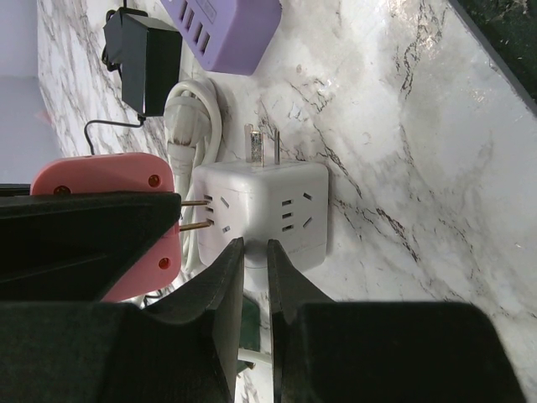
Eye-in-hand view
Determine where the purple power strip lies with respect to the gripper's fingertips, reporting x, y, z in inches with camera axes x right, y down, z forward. (-0.6, -4.4, 1.0)
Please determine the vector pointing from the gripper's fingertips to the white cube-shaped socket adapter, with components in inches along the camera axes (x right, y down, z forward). (0.1, -0.7, -0.2)
